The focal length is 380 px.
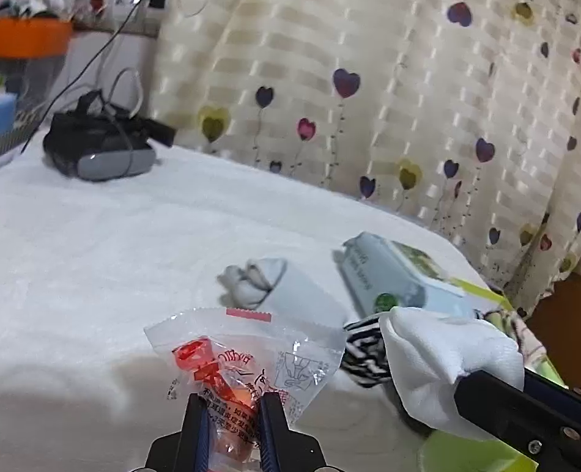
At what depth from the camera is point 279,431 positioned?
0.089 metres

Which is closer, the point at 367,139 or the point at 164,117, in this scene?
the point at 164,117

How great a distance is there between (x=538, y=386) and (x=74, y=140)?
471 mm

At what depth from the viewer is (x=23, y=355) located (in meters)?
0.177

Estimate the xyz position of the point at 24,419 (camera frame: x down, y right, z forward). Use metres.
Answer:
(0.092, -0.138, 0.143)

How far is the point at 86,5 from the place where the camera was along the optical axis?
63.0cm

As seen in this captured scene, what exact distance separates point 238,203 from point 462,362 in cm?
38.7

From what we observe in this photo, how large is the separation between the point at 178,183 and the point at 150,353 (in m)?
0.301

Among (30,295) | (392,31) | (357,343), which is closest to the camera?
(30,295)

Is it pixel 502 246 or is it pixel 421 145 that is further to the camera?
pixel 502 246

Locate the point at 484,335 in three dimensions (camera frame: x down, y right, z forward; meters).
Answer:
(0.034, 0.075, 0.127)

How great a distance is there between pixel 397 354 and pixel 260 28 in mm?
681

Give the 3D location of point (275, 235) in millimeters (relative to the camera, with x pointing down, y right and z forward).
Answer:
(-1, -17, 436)

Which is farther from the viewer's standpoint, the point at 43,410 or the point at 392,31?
the point at 392,31

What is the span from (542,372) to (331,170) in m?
0.642

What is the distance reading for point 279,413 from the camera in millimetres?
98

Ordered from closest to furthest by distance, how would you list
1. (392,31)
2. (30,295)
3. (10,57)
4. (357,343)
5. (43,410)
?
(43,410) < (30,295) < (357,343) < (10,57) < (392,31)

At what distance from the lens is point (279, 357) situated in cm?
12.8

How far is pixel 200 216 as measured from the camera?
16.14 inches

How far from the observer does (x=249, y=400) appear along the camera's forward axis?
10.9 centimetres

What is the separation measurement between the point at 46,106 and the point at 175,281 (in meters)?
0.668

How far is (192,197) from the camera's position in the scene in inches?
17.66

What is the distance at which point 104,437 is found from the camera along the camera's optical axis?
0.158m
